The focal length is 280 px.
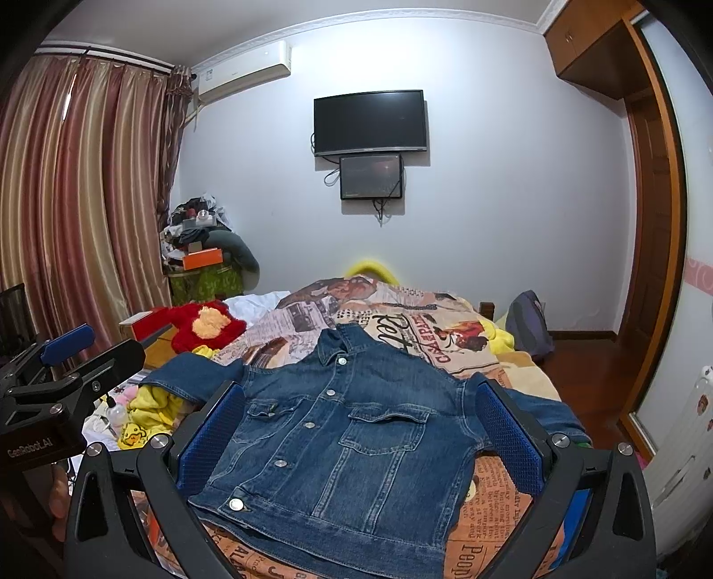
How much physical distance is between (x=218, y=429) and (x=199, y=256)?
1.809 m

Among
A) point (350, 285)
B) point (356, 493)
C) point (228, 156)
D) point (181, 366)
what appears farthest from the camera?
point (228, 156)

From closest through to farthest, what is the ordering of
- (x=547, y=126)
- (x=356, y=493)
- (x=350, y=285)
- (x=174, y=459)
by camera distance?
(x=174, y=459)
(x=356, y=493)
(x=350, y=285)
(x=547, y=126)

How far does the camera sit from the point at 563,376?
1.310 metres

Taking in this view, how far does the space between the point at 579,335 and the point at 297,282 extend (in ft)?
7.535

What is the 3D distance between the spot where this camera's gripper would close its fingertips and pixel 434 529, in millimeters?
218

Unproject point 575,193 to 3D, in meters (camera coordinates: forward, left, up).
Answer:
(1.378, -1.515, 0.759)

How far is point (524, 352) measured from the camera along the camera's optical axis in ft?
2.042

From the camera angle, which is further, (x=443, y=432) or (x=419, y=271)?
(x=419, y=271)

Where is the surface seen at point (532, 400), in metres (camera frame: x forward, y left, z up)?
(0.434, -0.336, -0.195)

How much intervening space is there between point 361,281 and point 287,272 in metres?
1.062

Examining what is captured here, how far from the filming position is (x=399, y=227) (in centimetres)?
174.9

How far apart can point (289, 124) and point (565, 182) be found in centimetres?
200.7

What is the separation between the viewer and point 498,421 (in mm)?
92

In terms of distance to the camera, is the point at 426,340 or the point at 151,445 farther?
the point at 426,340

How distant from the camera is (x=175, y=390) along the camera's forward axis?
1.538 feet

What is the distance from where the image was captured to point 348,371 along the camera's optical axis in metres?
0.576

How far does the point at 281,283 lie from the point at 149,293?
3.455ft

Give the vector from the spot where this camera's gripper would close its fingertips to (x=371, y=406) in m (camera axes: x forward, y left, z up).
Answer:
(0.341, -0.020, -0.154)

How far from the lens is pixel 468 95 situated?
4.406ft

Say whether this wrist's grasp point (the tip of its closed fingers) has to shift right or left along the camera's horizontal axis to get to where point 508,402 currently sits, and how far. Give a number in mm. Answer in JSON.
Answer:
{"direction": "right", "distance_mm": 59}

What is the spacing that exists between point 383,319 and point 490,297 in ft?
4.182

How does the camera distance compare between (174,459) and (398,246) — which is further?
(398,246)

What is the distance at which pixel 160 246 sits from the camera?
167.2 cm

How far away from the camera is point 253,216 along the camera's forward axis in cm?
192.5

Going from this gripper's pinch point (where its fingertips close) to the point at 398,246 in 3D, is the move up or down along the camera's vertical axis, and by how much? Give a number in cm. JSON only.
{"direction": "up", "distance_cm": 39.7}

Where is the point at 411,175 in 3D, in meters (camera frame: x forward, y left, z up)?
(1.618, -0.332, 0.809)
